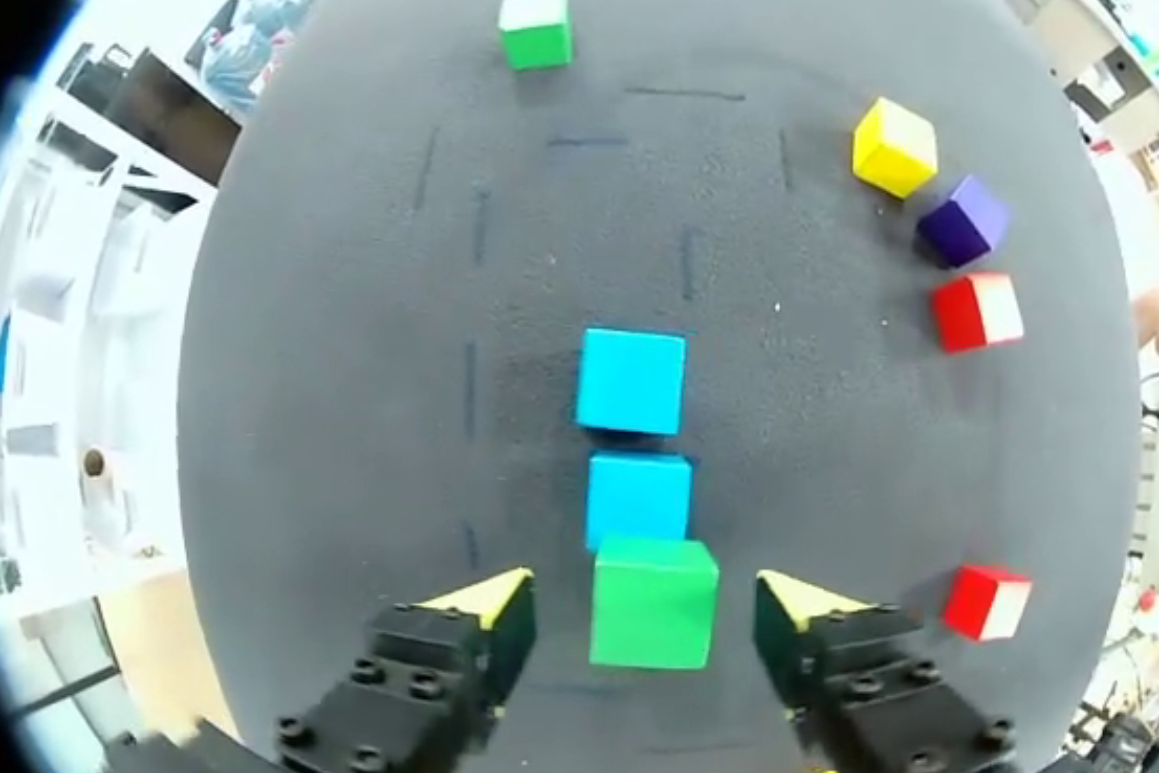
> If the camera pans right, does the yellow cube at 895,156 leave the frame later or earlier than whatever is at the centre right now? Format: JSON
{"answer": "later"}
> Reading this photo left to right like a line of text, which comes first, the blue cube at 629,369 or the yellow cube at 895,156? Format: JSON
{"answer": "the blue cube"}
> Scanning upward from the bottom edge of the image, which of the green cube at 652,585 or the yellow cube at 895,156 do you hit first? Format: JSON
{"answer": "the green cube"}
